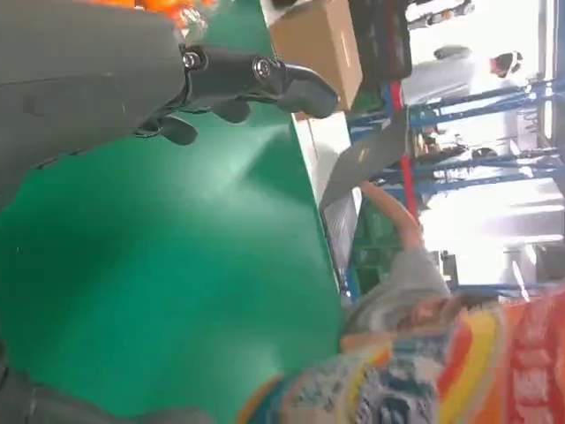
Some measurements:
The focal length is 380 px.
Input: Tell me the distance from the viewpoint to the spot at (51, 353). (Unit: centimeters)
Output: 27.5cm.
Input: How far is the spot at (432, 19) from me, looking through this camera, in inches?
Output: 133.7in.
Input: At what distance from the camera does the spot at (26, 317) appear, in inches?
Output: 10.3in.
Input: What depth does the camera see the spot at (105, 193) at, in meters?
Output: 0.350m.
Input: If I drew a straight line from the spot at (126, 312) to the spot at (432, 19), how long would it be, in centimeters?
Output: 378.3cm.
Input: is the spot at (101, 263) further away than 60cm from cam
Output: No.
